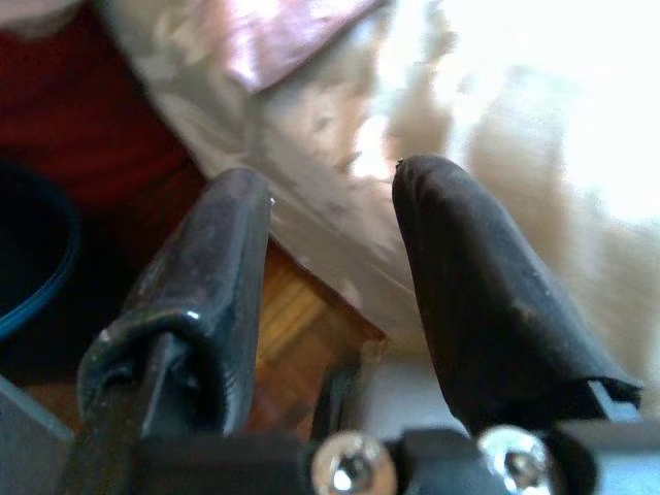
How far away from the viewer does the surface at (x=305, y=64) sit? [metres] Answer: 0.195 metres
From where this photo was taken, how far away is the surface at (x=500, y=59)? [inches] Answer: 7.0 inches
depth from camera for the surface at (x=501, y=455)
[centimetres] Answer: 5.2 centimetres
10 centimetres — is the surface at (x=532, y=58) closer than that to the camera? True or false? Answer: false
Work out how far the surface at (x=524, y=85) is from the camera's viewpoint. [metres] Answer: 0.171 metres
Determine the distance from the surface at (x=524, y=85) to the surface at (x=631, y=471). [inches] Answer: 6.4 inches
